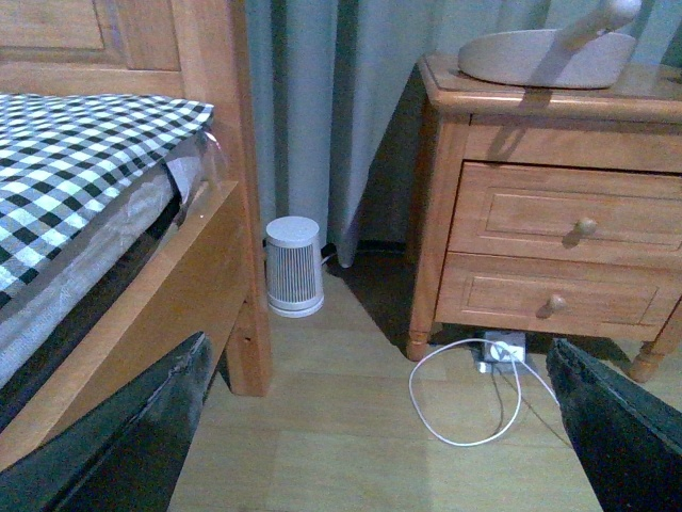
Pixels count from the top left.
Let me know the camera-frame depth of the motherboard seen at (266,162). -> I can't tell, because I don't see any motherboard.
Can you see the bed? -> yep
